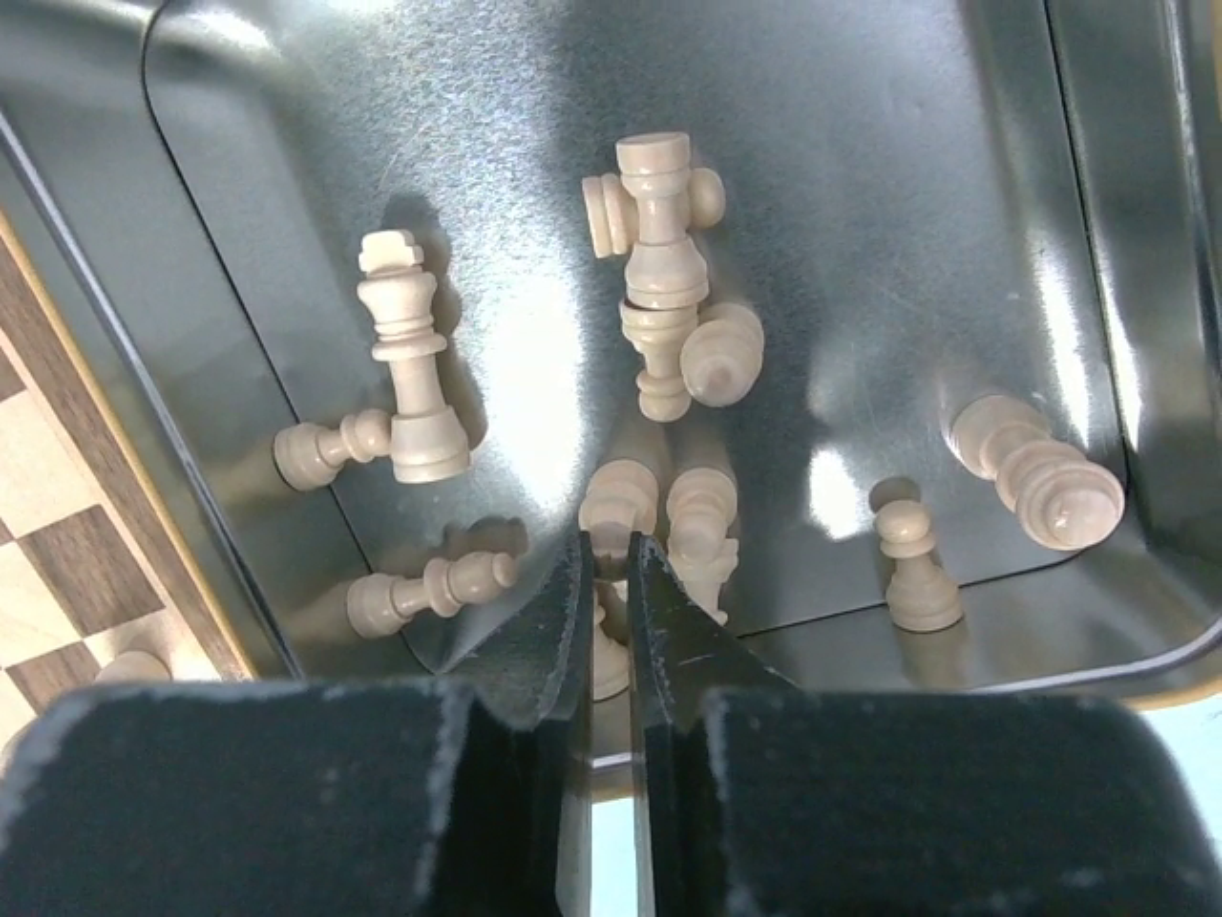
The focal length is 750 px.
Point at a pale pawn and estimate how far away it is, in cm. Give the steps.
Position in the image: (384, 600)
Edge pixels: (349, 612), (515, 570)
Span in the image = sqrt((515 - 349)^2 + (612 - 570)^2) = 171 px
True span: about 4.3 cm
Distance = focal length * true span / span in the image = 750 * 4.3 / 171 = 18.9 cm
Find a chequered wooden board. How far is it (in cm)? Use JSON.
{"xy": [83, 593], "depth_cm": 18.9}
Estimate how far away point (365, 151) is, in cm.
16.3
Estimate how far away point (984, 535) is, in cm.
16.8
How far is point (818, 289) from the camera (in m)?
0.158
